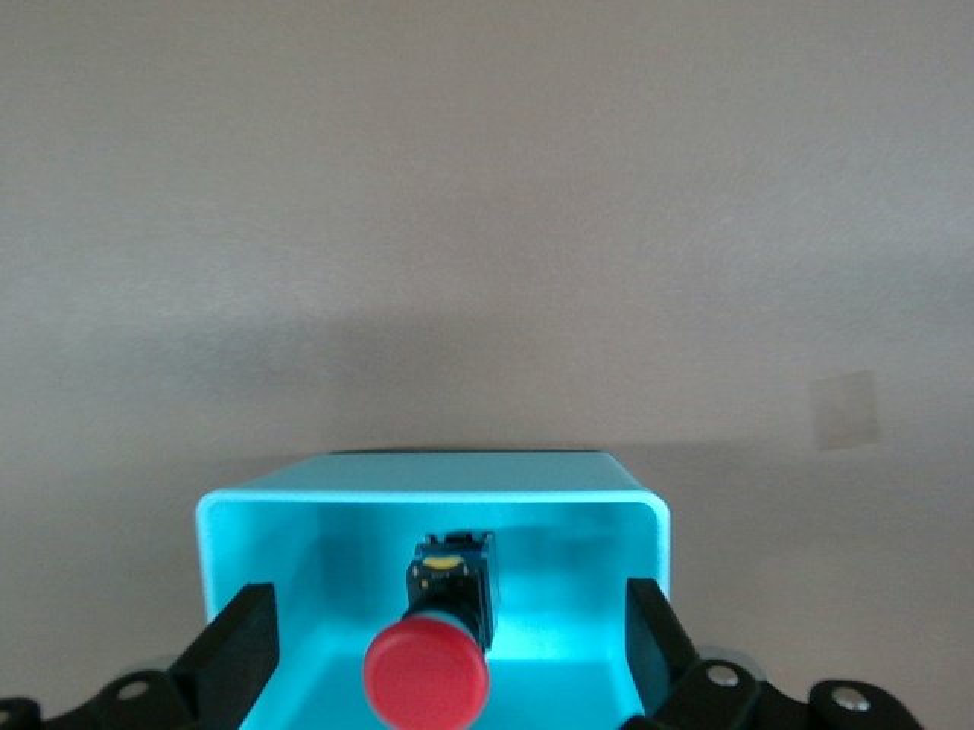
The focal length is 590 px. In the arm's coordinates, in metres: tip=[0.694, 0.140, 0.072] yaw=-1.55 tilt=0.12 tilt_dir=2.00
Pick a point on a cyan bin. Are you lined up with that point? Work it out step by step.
Cyan bin: pixel (434, 476)
Going straight down, the gripper lands at: (488, 495)
Gap right in the picture ≈ -0.013 m
Gap up in the picture ≈ 0.023 m
Picture right, in the arm's axes = (cos(yaw), sin(yaw)) = (cos(-1.55), sin(-1.55)) = (0.021, -1.000)
Picture up, in the arm's axes = (-sin(yaw), cos(yaw)) = (1.000, 0.021)
Move = gap right × picture right + gap up × picture up = -0.013 × (0.021, -1.000) + 0.023 × (1.000, 0.021) = (0.023, 0.013) m
Target = tip + move = (0.694, 0.140) + (0.023, 0.013) = (0.717, 0.153) m
Distance to move = √(0.023² + 0.013²) = 0.026 m
Lined up (within 0.02 m)? 0.026 ≥ 0.02, so no
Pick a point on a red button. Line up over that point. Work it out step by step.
Red button: pixel (428, 672)
Going straight down, the gripper lands at: (488, 495)
Gap right in the picture ≈ -0.010 m
Gap up in the picture ≈ -0.026 m
Picture right, in the arm's axes = (cos(yaw), sin(yaw)) = (cos(-1.55), sin(-1.55)) = (0.021, -1.000)
Picture up, in the arm's axes = (-sin(yaw), cos(yaw)) = (1.000, 0.021)
Move = gap right × picture right + gap up × picture up = -0.010 × (0.021, -1.000) + (-0.026) × (1.000, 0.021) = (-0.026, 0.009) m
Target = tip + move = (0.694, 0.140) + (-0.026, 0.009) = (0.668, 0.149) m
Distance to move = √((-0.026)² + 0.009²) = 0.028 m
Lined up already (within 0.02 m)? 0.028 ≥ 0.02, so no
